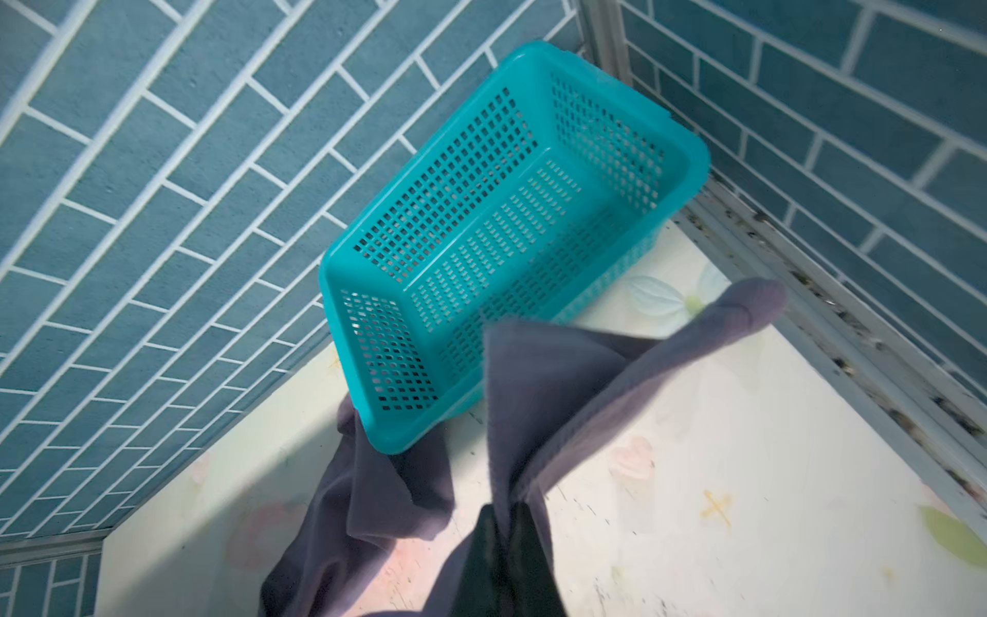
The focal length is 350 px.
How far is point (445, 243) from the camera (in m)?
0.472
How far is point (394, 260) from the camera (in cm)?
45.7
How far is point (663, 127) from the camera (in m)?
0.268
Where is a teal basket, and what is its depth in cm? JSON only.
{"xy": [529, 204], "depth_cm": 43.6}
